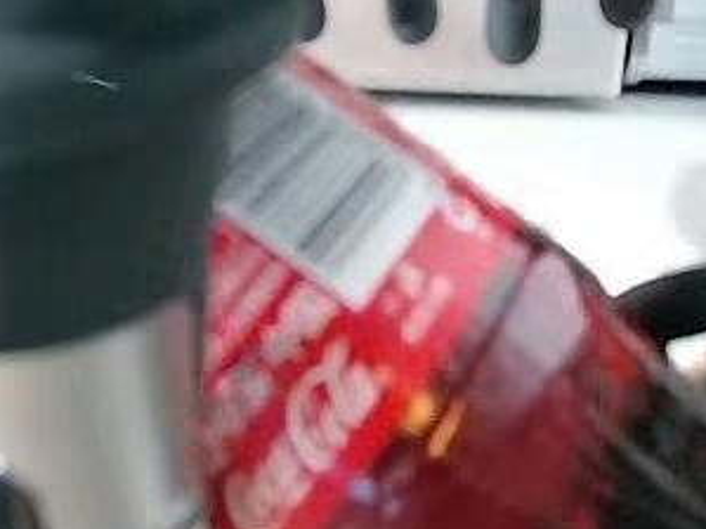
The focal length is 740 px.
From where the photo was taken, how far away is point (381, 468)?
97mm

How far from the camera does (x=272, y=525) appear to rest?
97 mm

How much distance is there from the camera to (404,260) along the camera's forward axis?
10.0 centimetres

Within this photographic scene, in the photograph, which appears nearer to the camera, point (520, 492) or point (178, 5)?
point (178, 5)

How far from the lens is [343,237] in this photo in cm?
9.9

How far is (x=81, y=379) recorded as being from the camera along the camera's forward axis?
7.0cm

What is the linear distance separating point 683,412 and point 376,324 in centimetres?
5.1

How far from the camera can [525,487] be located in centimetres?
9.9

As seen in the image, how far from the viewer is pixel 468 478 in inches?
3.87

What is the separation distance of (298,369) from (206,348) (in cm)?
1.4

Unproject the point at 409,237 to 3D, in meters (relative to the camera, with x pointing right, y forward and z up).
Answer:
(0.008, 0.102, 0.004)

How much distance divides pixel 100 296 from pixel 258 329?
0.032 m

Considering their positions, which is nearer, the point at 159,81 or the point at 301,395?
the point at 159,81

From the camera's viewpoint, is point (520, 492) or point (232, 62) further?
point (520, 492)

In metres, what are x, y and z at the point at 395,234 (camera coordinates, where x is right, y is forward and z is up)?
(0.006, 0.101, 0.004)

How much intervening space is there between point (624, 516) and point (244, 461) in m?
0.050

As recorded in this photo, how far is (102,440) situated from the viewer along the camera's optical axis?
0.076 meters

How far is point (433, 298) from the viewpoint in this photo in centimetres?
9.9

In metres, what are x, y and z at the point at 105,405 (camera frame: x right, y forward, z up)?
(-0.023, 0.073, -0.013)
